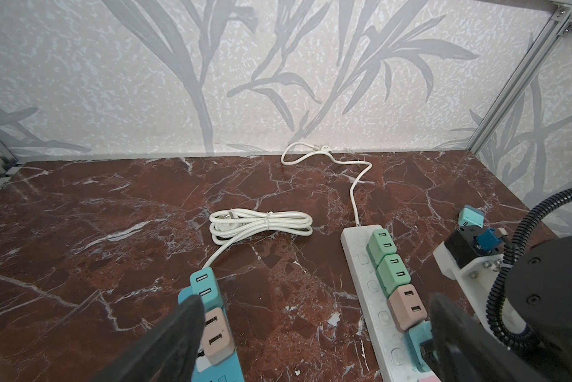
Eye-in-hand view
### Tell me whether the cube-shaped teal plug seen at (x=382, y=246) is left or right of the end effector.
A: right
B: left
A

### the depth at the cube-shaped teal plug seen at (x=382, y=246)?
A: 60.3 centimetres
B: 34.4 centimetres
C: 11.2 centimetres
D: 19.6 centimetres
B

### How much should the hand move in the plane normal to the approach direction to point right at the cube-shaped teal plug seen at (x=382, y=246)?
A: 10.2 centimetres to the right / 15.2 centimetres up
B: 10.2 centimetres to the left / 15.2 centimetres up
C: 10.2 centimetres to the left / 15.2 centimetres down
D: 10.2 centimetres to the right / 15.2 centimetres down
D

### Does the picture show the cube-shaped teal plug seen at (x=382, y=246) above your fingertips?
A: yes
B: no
A

